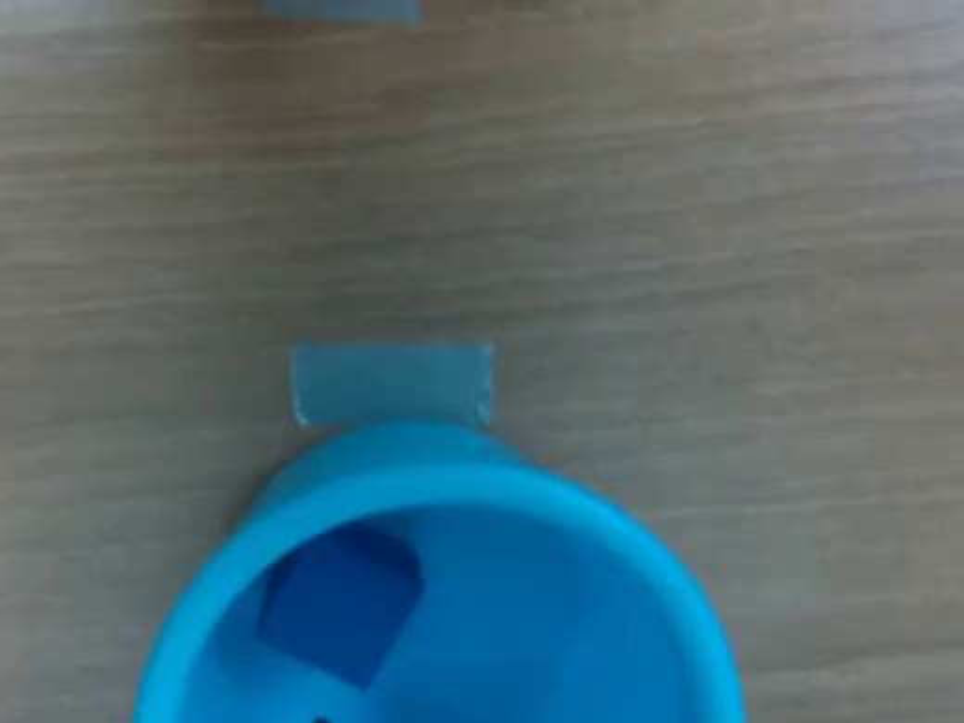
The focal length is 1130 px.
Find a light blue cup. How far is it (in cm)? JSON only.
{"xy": [558, 634], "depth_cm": 25.1}
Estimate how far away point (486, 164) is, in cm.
23.7
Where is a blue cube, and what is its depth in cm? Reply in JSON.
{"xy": [343, 594], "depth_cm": 22.1}
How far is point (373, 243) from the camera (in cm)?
23.9
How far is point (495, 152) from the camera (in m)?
0.236
